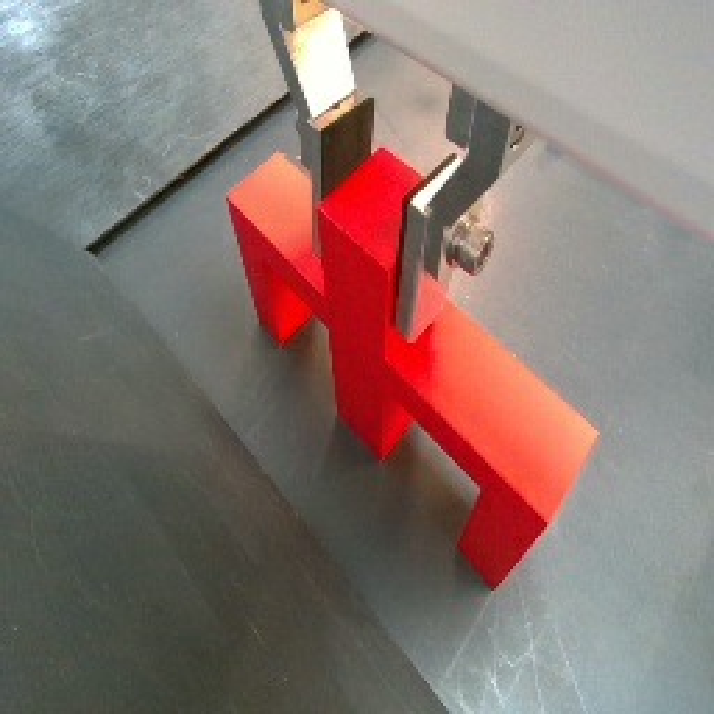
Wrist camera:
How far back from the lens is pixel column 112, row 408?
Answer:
around 16.9 cm
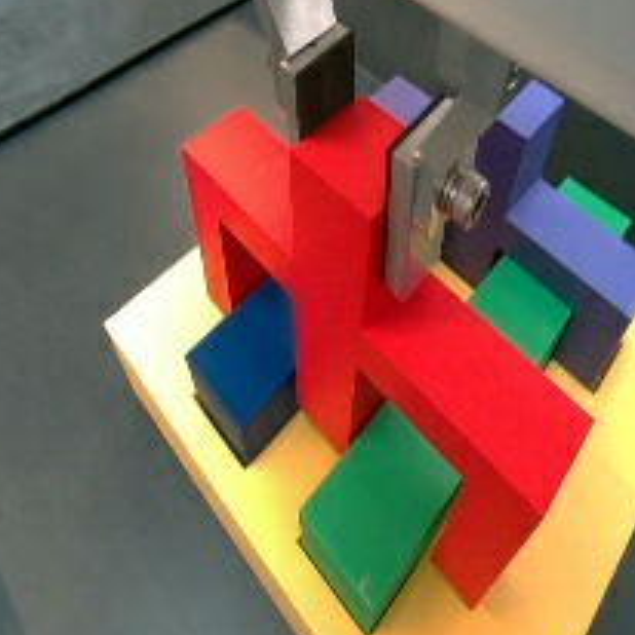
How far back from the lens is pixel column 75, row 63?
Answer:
around 42.2 cm
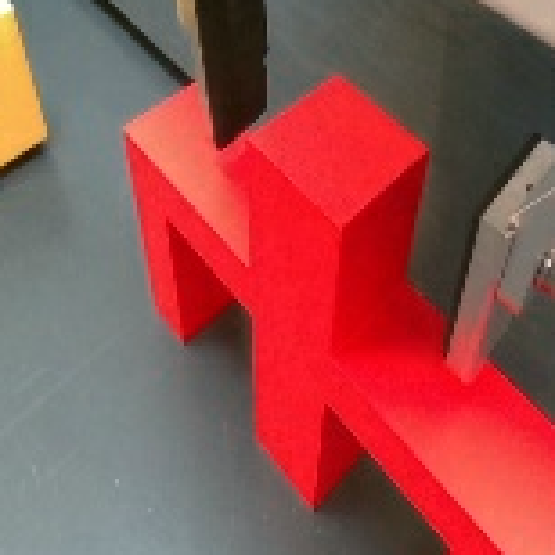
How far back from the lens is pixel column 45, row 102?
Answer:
around 30.3 cm
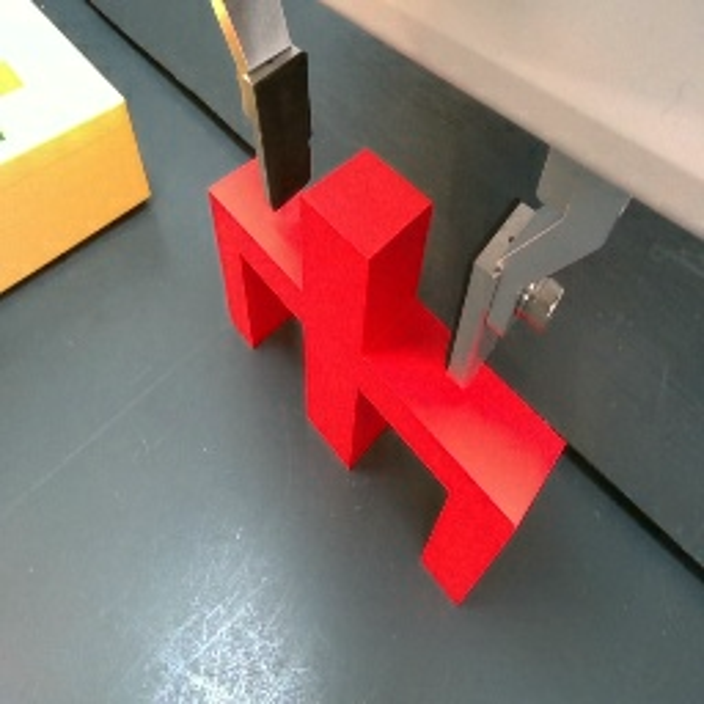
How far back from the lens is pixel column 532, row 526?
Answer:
around 19.1 cm
